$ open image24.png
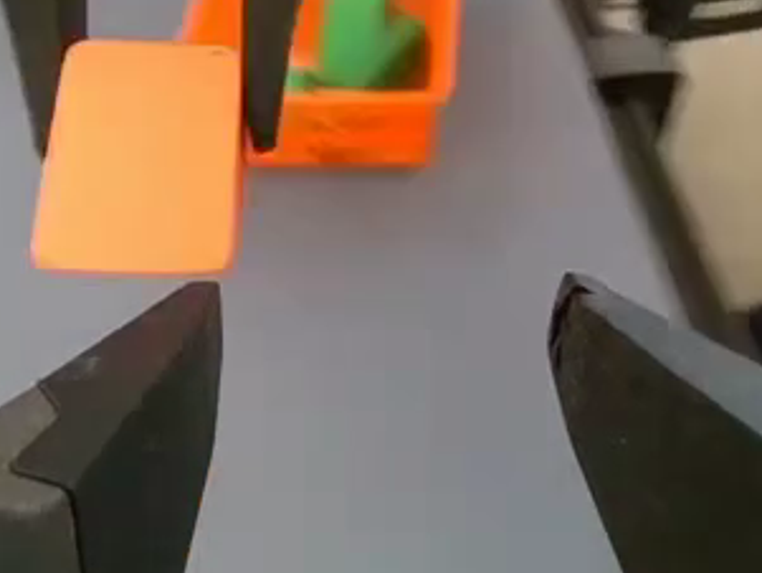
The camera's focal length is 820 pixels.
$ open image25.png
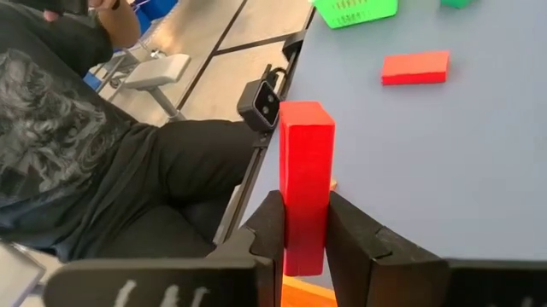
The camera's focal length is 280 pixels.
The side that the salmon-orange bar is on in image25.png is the right.
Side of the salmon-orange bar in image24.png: left.
